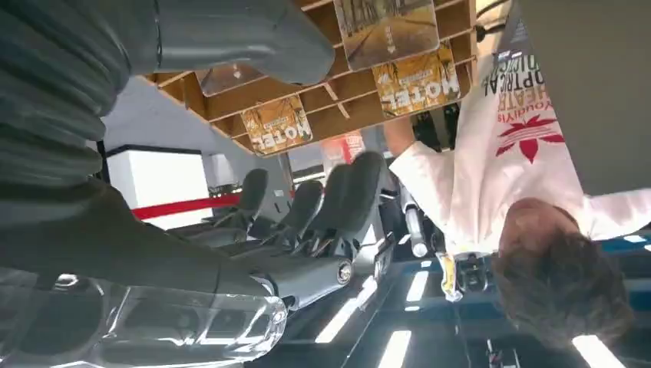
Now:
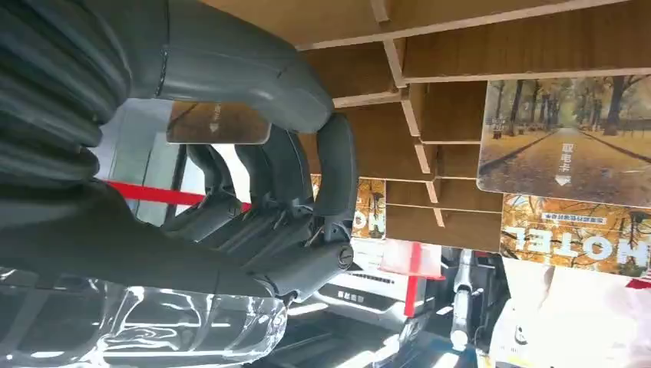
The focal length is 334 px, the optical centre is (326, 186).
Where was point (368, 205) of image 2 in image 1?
[294, 119]
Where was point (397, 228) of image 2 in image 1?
[320, 131]
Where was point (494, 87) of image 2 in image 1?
[338, 5]
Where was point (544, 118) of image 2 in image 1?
[370, 16]
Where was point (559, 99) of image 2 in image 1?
[373, 2]
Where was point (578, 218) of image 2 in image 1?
[418, 75]
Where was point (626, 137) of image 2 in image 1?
[412, 14]
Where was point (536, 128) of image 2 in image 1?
[369, 23]
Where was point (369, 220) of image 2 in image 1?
[298, 129]
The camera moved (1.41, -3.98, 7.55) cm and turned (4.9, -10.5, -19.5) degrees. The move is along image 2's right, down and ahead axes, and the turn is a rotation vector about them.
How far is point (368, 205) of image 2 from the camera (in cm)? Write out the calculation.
Match in image 1: (294, 119)
Lens distortion: small
Corrected for the turn = (294, 119) rotated by (-4.9, 10.5, 19.5) degrees = (373, 151)
Shift in y = 151 − 205 = -54 px
Pixels from centre = 151 − 186 = -35 px
Depth = (focal length × move down − pixels from centre × move ahead) ÷ shift = (334 × (-3.98) − (-35) × 7.55) ÷ (-54) = (-1329.32 − (-264.25)) ÷ (-54) = -1065.07 ÷ (-54) = 19.7 cm
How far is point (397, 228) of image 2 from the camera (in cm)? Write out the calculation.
Match in image 1: (320, 131)
Lens distortion: small
Corrected for the turn = (320, 131) rotated by (-4.9, 10.5, 19.5) degrees = (394, 170)
Shift in y = 170 − 228 = -58 px
Pixels from centre = 170 − 186 = -16 px
Depth = (focal length × move down − pixels from centre × move ahead) ÷ shift = (334 × (-3.98) − (-16) × 7.55) ÷ (-58) = (-1329.32 − (-120.8)) ÷ (-58) = -1208.52 ÷ (-58) = 20.8 cm
